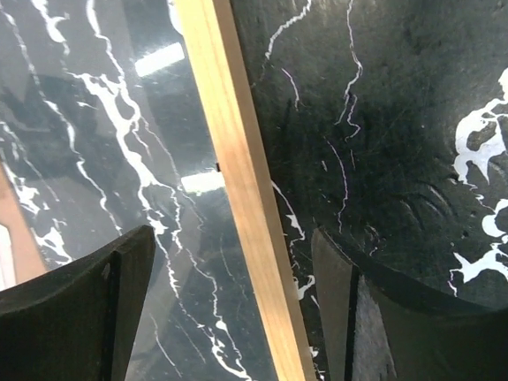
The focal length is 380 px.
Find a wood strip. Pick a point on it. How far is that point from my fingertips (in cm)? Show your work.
Where the fingertips would meet: at (230, 235), depth ≈ 14.9 cm
Wood strip: at (232, 146), depth ≈ 16.1 cm
Ahead = object depth - fingertip depth = 16.1 - 14.9 = 1.2 cm
Right of the fingertips ≈ 0.0 cm
Down from the fingertips ≈ -3.6 cm
Distance = √(ahead² + right² + down²) = √(1.2² + 0.0² + (-3.6)²) = 3.8 cm
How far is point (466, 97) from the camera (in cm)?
13.0
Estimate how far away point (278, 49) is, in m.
0.147
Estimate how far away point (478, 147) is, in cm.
13.5
